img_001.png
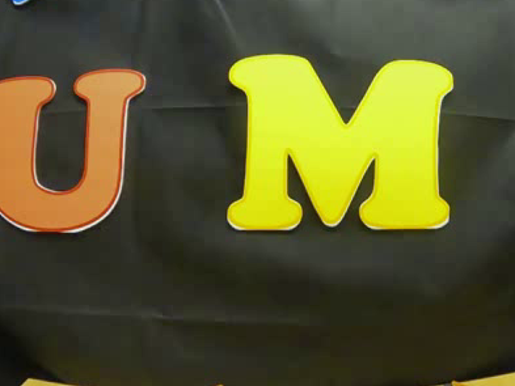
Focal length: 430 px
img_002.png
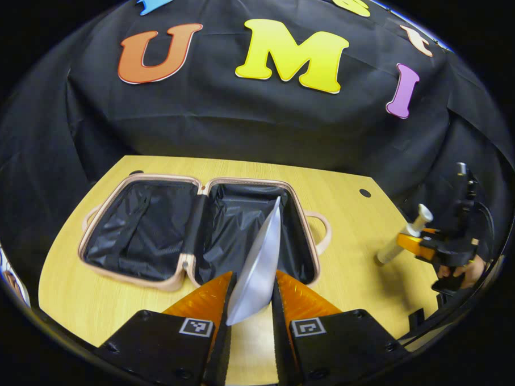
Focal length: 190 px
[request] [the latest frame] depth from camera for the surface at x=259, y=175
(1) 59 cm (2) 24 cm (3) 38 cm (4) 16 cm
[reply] 1
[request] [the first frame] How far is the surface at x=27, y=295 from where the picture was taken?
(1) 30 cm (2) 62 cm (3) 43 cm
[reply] 2
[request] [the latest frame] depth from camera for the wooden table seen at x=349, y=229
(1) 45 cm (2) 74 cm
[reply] 1
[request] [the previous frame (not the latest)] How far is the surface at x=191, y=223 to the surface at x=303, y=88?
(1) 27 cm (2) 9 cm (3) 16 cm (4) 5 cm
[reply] 1
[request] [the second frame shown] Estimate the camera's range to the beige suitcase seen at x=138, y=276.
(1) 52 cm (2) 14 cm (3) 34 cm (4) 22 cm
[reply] 4
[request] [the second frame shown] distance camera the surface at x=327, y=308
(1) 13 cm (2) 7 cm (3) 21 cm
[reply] 2
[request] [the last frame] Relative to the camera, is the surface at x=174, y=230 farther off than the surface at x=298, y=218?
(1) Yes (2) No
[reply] 2
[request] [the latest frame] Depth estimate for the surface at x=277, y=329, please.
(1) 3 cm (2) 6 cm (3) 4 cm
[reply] 2
